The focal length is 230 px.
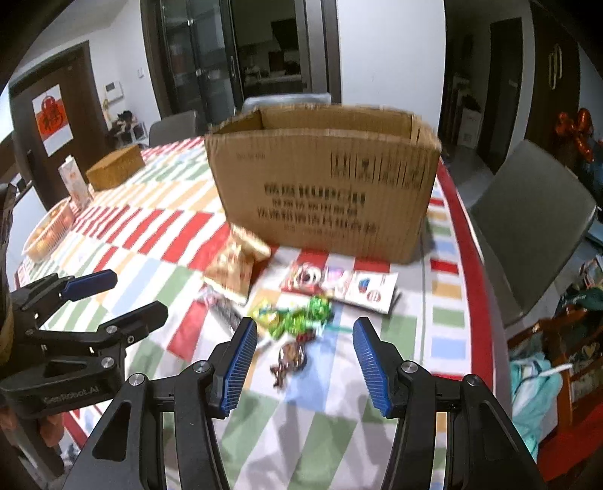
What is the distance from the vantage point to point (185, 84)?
4.318ft

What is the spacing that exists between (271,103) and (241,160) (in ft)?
2.278

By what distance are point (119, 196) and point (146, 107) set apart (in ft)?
5.747

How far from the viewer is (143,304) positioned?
24.9cm

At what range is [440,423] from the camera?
14.0 centimetres

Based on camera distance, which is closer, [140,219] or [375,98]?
[140,219]

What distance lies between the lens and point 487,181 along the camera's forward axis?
6.011ft

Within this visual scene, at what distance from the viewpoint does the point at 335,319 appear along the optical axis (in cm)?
22.4

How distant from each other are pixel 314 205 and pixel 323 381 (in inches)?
6.59

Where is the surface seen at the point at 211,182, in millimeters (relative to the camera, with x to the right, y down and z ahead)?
(-198, -163, 448)

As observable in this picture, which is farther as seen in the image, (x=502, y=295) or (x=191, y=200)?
(x=502, y=295)

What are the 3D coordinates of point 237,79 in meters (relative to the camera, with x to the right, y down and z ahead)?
(-0.473, -1.271, 1.226)

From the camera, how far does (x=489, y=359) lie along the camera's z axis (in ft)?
0.553

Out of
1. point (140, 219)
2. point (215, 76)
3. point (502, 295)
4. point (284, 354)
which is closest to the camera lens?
point (284, 354)

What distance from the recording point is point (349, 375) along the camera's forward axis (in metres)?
0.186

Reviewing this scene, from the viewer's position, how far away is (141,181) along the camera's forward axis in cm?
53.5

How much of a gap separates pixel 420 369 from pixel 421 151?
15.9cm

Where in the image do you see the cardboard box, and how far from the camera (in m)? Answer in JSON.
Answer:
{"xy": [324, 181], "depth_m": 0.204}
